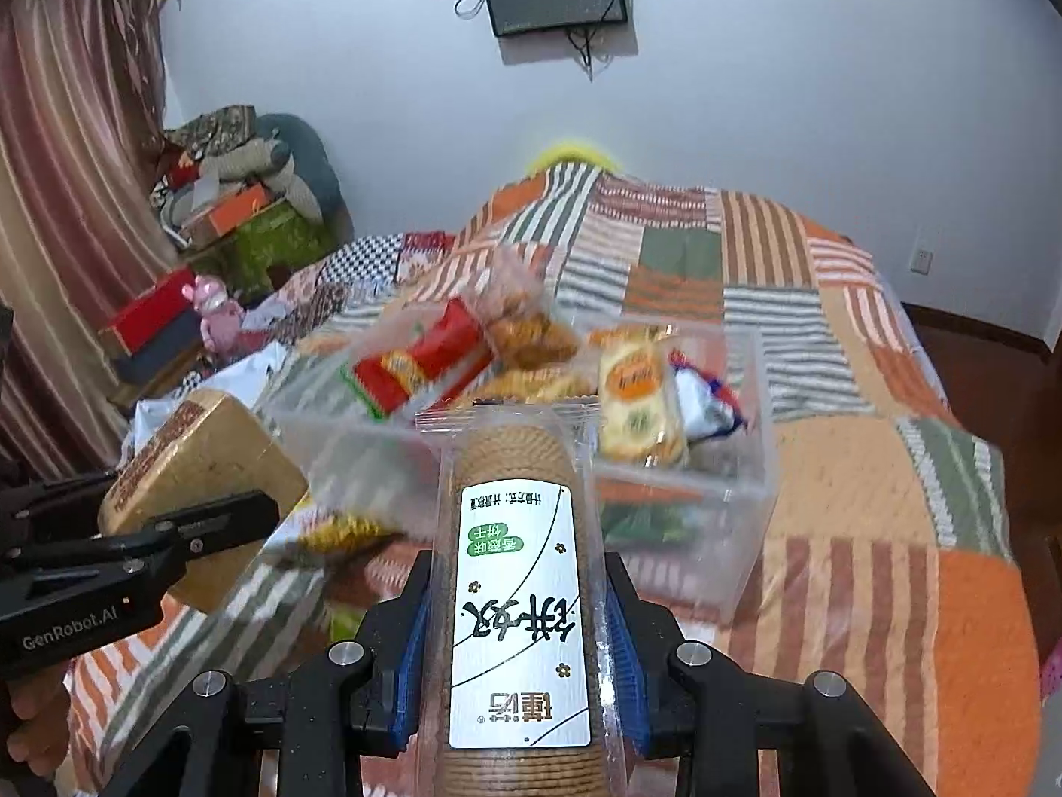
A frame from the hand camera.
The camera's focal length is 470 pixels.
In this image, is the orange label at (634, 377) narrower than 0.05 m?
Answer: yes
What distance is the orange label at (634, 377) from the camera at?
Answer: 0.223 m
